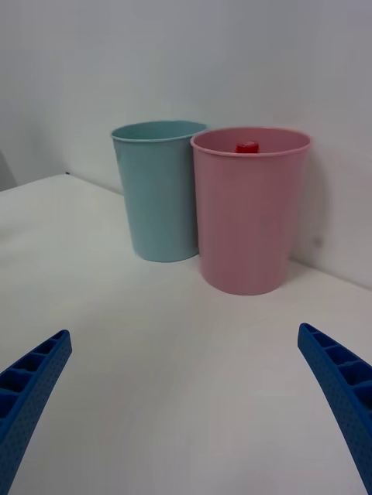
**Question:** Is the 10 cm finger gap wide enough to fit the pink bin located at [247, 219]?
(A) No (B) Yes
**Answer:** (A)

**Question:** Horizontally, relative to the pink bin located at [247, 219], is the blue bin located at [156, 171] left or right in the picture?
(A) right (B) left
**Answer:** (B)

